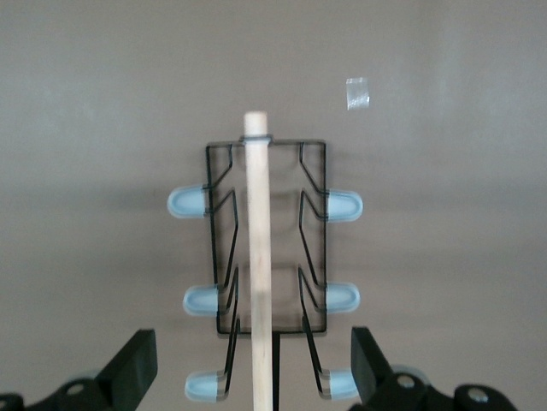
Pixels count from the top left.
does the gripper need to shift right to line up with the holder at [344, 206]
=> Yes.
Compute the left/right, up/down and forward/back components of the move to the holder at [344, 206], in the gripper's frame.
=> 0.059 m right; 0.058 m up; 0.076 m forward.
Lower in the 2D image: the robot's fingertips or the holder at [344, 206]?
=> The robot's fingertips.
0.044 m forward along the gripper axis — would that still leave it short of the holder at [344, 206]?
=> Yes.
